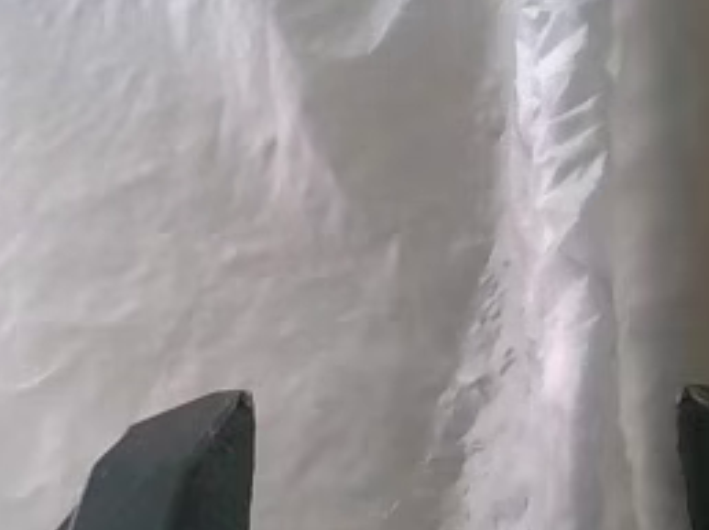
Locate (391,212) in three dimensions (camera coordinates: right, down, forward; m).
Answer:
(0.005, -0.006, 0.137)

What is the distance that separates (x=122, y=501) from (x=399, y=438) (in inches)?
2.02

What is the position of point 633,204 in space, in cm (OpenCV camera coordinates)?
(2.7, -0.6, 10.7)

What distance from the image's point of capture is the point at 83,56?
18.1 cm

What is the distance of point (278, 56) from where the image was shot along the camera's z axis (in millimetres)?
155

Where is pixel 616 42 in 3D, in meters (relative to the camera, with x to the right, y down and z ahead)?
(0.028, -0.024, 0.117)

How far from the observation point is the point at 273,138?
0.152m

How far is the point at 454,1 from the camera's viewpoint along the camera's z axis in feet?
0.477

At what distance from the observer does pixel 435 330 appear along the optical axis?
12.5 centimetres

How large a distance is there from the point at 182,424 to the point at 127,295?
0.222 feet

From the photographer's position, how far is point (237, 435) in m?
0.093

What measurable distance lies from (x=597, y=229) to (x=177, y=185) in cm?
7.2

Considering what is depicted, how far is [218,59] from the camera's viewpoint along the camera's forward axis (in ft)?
0.536

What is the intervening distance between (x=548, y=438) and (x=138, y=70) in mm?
101

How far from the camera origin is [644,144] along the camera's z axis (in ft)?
0.362

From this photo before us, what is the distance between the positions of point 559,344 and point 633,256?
0.036ft

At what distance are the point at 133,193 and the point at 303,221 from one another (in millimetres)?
32

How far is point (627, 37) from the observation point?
11.7 centimetres
